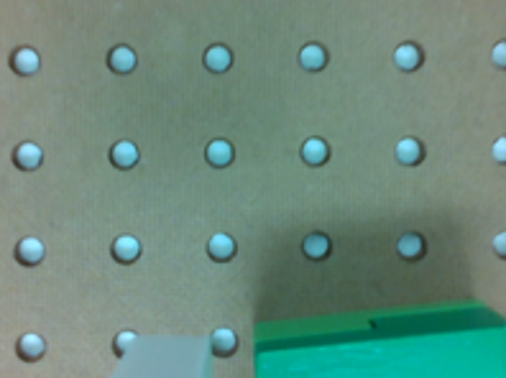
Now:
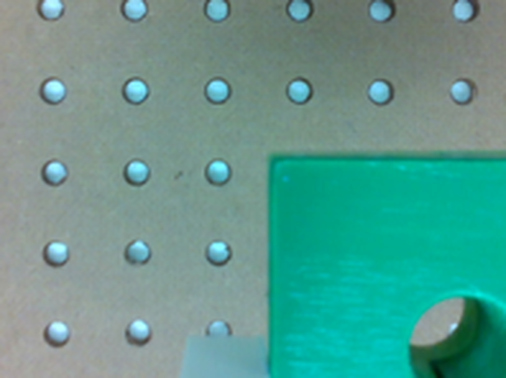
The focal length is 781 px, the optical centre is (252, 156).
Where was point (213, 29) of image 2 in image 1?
[215, 177]
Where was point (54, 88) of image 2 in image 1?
[32, 247]
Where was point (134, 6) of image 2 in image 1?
[123, 152]
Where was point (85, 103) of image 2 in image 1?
[67, 265]
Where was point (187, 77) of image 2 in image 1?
[186, 234]
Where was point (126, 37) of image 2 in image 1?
[115, 187]
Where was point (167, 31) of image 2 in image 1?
[162, 181]
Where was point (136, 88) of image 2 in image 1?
[127, 245]
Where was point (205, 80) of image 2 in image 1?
[207, 236]
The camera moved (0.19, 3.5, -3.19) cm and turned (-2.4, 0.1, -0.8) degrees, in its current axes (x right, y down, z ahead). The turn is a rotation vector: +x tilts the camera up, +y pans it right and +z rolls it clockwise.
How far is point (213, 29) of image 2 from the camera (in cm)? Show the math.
Same point in image 1: (215, 177)
Lens distortion: small
Corrected for the turn = (215, 177) rotated by (2.4, -0.1, 0.8) degrees = (214, 144)
Parallax in y = 144 - 29 = 115 px
Pixels from centre = 144 - 156 = -12 px
Depth = (focal length * move down - pixels from centre * move ahead) / parallax = (781 * 3.5 - (-12) * (-3.19)) / 115 = (2733.5 - 38.28) / 115 = 2695.22 / 115 = 23.4 cm
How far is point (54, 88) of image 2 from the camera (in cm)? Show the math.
Same point in image 1: (32, 247)
Lens distortion: small
Corrected for the turn = (32, 247) rotated by (2.4, -0.1, 0.8) degrees = (30, 211)
Parallax in y = 211 - 88 = 123 px
Pixels from centre = 211 - 156 = 55 px
Depth = (focal length * move down - pixels from centre * move ahead) / parallax = (781 * 3.5 - 55 * (-3.19)) / 123 = (2733.5 - (-175.45)) / 123 = 2908.95 / 123 = 23.6 cm
